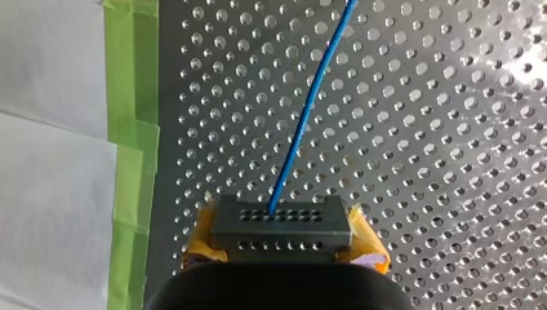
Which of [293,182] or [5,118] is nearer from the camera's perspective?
[293,182]

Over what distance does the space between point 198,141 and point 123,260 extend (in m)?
0.161

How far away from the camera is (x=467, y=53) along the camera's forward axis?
0.284 m

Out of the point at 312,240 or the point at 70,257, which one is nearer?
the point at 312,240

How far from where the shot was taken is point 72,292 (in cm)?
44.3

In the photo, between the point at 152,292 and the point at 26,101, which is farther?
the point at 152,292

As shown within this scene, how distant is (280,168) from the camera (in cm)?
34.0

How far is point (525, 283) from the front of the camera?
12.93 inches

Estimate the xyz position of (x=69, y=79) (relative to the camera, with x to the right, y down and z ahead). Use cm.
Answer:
(-18.9, -7.9, 35.8)

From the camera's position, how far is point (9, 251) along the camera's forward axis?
460 mm

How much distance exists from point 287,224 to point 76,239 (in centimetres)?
37.6

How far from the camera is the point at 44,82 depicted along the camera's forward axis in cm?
36.5

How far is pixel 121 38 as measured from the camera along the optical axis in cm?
33.5

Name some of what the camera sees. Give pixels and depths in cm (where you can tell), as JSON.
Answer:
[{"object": "connector", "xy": [280, 224], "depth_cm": 11.7}, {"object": "blue cable", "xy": [307, 116]}]

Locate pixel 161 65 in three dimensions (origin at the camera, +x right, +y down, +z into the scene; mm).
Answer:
(-97, -86, 335)

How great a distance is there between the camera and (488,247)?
324 millimetres

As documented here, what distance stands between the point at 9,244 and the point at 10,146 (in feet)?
0.436

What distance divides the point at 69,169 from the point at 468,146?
14.51 inches
